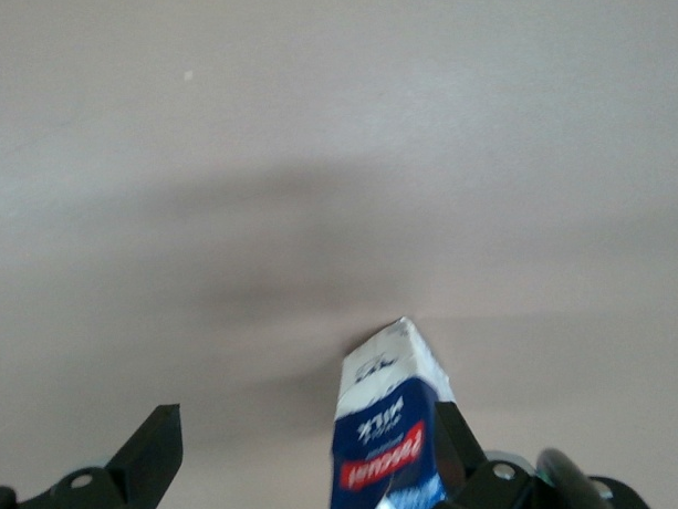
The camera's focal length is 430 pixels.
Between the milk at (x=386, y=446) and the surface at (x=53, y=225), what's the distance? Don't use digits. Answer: three hundred forty-eight millimetres
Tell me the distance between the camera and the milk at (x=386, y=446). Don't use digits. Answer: two hundred forty-four millimetres
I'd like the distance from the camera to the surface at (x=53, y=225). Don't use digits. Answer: three hundred eighty-five millimetres
